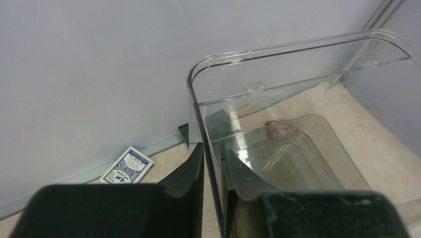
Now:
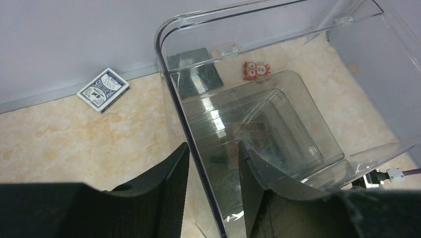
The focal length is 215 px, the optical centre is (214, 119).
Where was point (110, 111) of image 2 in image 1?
hidden
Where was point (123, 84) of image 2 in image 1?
[147, 163]
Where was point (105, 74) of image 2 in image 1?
[128, 153]
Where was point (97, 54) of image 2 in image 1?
[119, 136]
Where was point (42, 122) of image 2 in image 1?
hidden
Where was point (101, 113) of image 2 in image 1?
hidden
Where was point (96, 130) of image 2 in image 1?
hidden
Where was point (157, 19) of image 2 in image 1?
[179, 95]
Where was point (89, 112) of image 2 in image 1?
hidden
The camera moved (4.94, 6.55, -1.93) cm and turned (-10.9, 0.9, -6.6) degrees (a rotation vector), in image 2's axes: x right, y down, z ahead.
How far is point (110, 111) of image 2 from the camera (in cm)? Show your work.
Match in image 1: hidden, so can't triangulate
Depth ≈ 46.7 cm
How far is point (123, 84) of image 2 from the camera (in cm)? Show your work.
Match in image 1: (147, 163)
Lens distortion: small
With the camera's turn undone = (147, 163) rotated by (10.9, -0.9, 6.6) degrees = (142, 114)
Shift in y = 114 - 84 = 30 px
Pixels from centre = 114 - 119 = -5 px
Depth = (focal length * move down - pixels from centre * move ahead) / shift = (215 * 6.55 - (-5) * (-1.93)) / 30 = (1408.25 - 9.65) / 30 = 1398.6 / 30 = 46.6 cm
